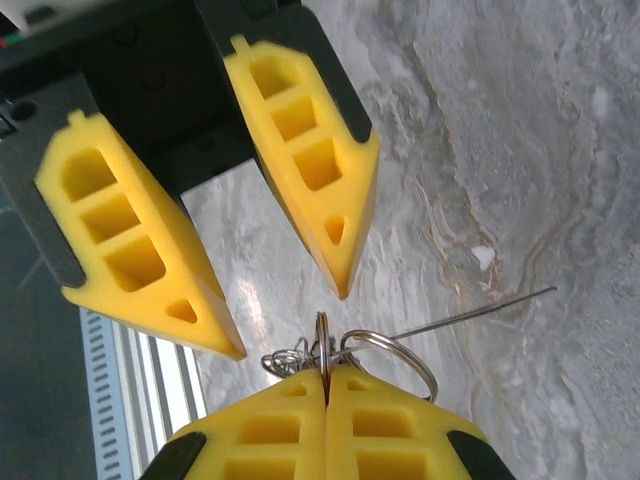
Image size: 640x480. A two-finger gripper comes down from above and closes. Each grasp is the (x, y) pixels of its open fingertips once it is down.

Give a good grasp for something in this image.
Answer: [[333, 368], [418, 324]]

